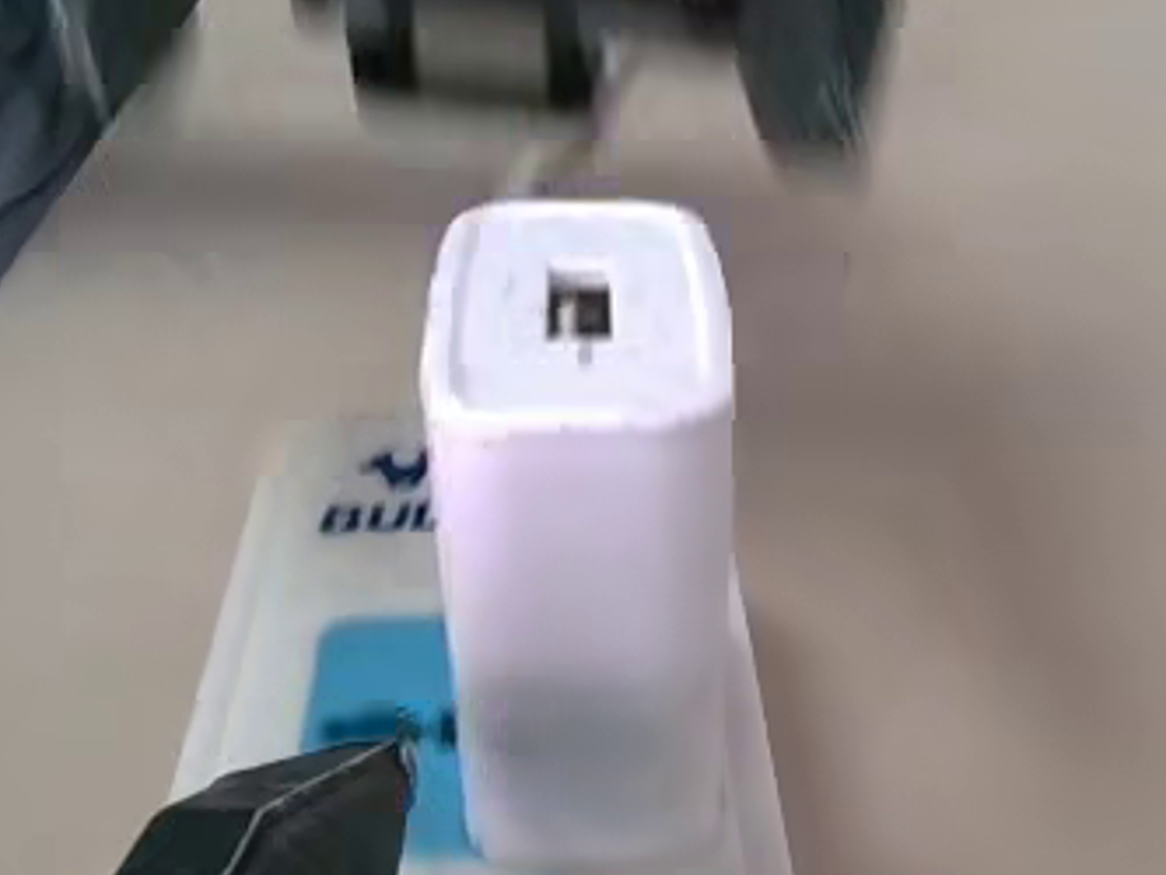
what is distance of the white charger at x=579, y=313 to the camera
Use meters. About 0.122 meters
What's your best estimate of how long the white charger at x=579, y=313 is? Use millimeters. About 65 millimeters
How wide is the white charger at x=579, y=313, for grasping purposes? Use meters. About 0.025 meters
